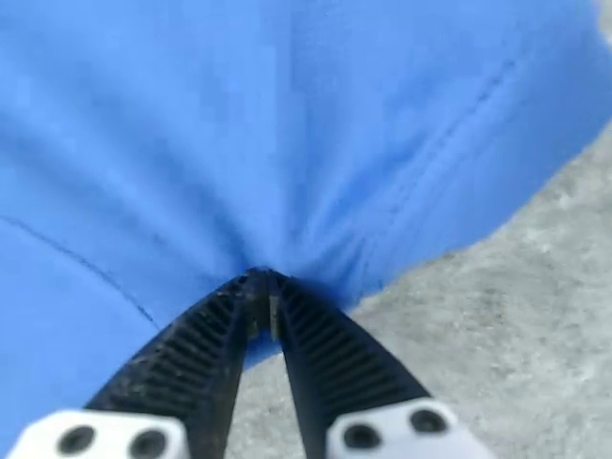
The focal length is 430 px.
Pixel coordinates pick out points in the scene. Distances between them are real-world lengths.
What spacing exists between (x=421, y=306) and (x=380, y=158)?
0.164 ft

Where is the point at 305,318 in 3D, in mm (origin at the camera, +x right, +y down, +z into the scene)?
(1, 24, 108)

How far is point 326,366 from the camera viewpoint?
0.093 m

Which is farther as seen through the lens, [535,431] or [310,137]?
[535,431]

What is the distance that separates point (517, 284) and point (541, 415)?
60 millimetres

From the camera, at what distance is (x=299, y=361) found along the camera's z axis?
0.313 feet

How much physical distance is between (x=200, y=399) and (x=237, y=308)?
0.096 feet

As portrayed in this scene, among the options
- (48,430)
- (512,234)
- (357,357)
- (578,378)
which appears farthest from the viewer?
(578,378)

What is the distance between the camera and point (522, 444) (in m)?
0.163

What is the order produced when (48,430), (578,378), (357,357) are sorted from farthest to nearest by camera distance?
(578,378), (357,357), (48,430)

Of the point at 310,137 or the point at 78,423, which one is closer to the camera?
the point at 78,423

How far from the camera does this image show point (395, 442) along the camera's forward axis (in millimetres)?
73

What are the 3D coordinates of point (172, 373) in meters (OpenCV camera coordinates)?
(-0.026, 0.031, 0.089)

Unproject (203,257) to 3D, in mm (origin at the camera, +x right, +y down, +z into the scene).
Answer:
(-28, 10, 126)

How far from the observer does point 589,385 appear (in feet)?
0.497

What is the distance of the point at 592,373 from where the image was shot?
149mm

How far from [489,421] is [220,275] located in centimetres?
11.0

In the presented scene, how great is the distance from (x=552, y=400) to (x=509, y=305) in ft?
0.156

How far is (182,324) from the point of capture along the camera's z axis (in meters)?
0.102

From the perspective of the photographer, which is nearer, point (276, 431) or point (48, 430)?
point (48, 430)

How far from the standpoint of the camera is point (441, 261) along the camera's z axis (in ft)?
0.420

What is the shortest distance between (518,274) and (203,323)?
0.093 m

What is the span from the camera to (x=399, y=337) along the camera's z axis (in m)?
0.139
